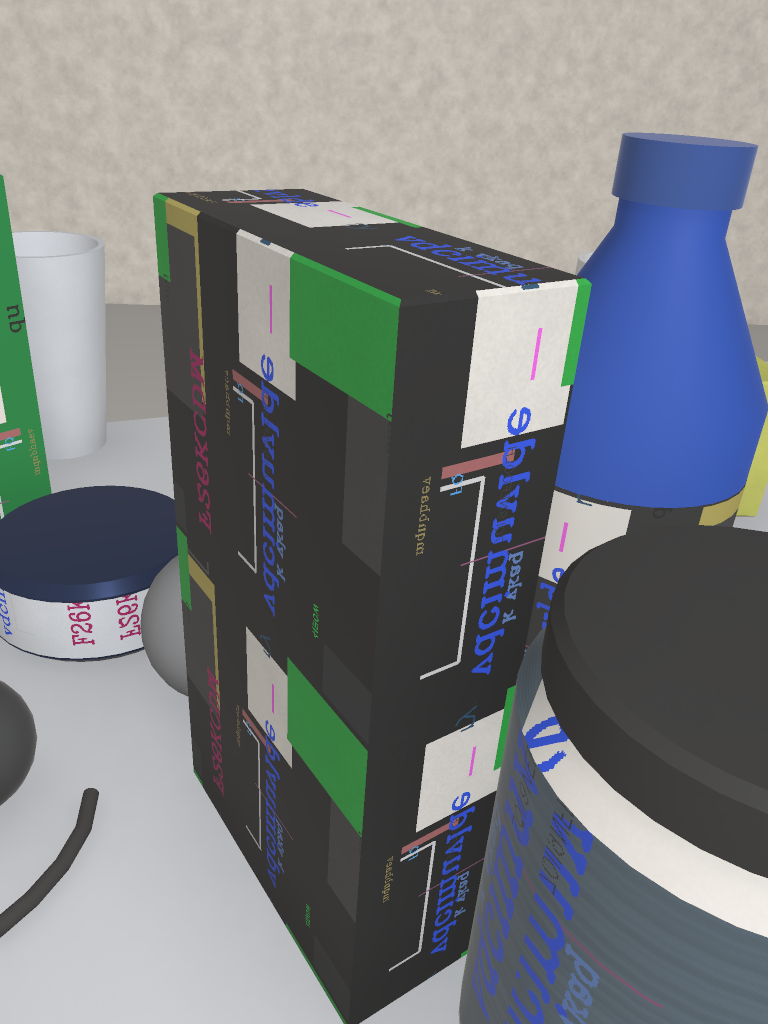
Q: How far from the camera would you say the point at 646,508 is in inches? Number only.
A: 7.8
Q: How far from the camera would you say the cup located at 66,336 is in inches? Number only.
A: 16.6
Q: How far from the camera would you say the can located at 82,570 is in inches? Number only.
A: 11.8
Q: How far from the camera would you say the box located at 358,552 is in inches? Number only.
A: 5.5
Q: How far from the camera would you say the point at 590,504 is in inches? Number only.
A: 7.9
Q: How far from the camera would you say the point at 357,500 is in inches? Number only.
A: 5.3
